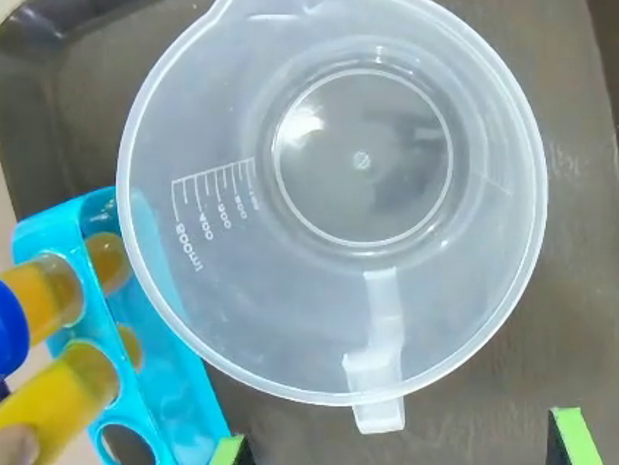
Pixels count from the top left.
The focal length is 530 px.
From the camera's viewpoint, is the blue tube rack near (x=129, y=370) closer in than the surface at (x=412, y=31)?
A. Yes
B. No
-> B. No
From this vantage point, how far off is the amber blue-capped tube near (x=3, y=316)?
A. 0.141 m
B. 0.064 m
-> A. 0.141 m
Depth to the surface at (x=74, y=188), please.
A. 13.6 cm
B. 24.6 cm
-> B. 24.6 cm
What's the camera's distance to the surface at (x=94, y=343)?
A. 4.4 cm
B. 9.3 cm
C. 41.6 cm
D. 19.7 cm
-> D. 19.7 cm
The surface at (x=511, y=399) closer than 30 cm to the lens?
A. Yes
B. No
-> A. Yes
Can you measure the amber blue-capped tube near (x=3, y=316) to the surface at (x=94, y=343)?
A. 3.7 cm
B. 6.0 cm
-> B. 6.0 cm
